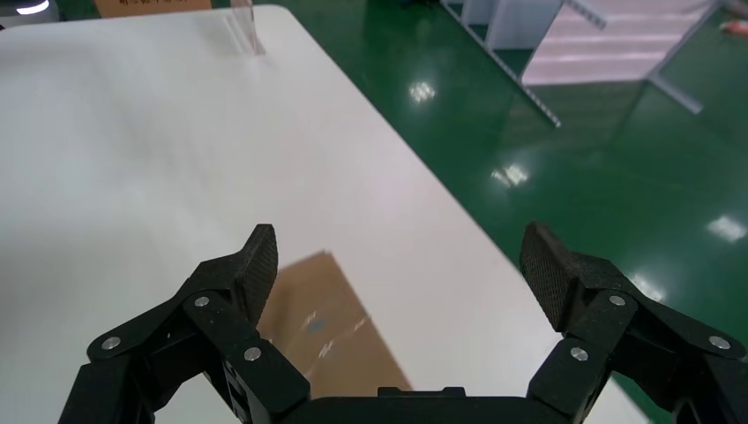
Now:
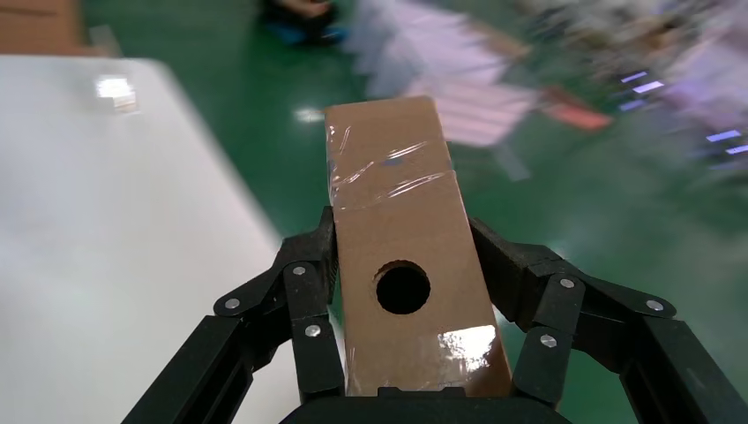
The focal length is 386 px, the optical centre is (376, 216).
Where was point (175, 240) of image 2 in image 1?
[323, 180]
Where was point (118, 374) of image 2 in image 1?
hidden
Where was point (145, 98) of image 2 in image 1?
[275, 41]
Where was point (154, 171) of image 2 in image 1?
[293, 110]
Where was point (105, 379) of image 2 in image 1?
hidden
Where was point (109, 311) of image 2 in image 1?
hidden
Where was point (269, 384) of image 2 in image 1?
[464, 353]
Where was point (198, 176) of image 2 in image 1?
[340, 111]
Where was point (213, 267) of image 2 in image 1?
[371, 208]
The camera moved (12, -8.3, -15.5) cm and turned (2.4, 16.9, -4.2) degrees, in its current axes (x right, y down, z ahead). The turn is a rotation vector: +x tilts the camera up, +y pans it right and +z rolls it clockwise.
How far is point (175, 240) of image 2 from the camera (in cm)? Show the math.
In image 1: (323, 180)
Lens distortion: small
Without the rotation = (323, 180) rotated by (-2.4, -16.9, 4.2) degrees = (201, 185)
Disparity in y = 185 − 240 = -55 px
Pixels from centre = 185 − 216 = -31 px
Depth = (focal length × move down − pixels from centre × move ahead) / disparity = (386 × (-8.3) − (-31) × (-15.5)) / (-55) = (-3203.8 − 480.5) / (-55) = -3684.3 / (-55) = 67.0 cm
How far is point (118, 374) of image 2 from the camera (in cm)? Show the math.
In image 1: hidden, so can't triangulate
Depth by eye ≈ 51.5 cm
